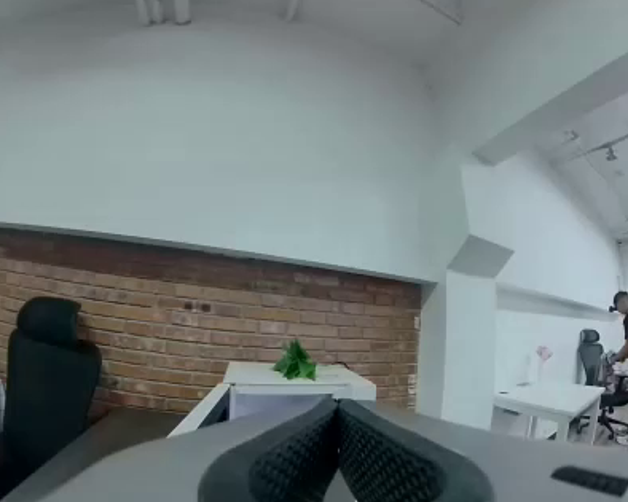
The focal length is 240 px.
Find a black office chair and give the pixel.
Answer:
(45, 373)

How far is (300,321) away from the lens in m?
1.005

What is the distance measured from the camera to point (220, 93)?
3.443ft

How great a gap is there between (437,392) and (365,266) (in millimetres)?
708

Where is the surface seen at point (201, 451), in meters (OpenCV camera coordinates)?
(-0.037, 0.061, 0.056)

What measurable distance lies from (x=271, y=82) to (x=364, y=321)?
4.283ft

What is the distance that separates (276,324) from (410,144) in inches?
48.37

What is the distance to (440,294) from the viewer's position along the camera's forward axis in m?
1.077

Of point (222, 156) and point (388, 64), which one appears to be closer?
point (222, 156)

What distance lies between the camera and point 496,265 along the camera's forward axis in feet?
3.677

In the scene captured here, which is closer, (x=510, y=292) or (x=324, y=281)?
(x=324, y=281)

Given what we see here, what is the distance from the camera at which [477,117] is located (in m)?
1.165

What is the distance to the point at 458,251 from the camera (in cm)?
103.0

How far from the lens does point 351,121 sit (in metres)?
1.214

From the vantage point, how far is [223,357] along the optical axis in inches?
34.48

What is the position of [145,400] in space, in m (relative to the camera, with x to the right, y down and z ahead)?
(-0.676, 0.557, 0.736)

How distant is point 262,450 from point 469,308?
1.309 meters
